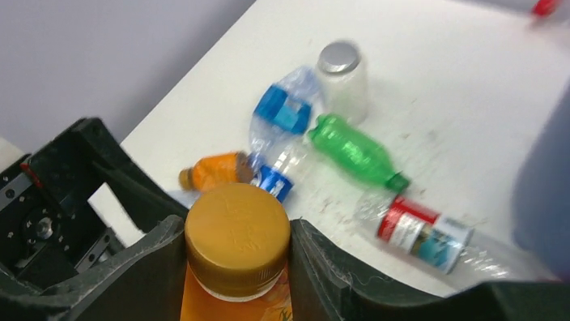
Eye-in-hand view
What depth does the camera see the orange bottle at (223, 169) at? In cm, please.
The orange bottle at (223, 169) is at a depth of 54.3 cm.
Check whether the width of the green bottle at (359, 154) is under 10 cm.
Yes
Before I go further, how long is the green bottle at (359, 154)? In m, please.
Along its longest axis, the green bottle at (359, 154) measures 0.153 m.
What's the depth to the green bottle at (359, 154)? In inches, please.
From the lens, the green bottle at (359, 154) is about 19.2 in away.
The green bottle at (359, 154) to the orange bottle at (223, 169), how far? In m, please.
The distance separating the green bottle at (359, 154) and the orange bottle at (223, 169) is roughly 0.199 m.
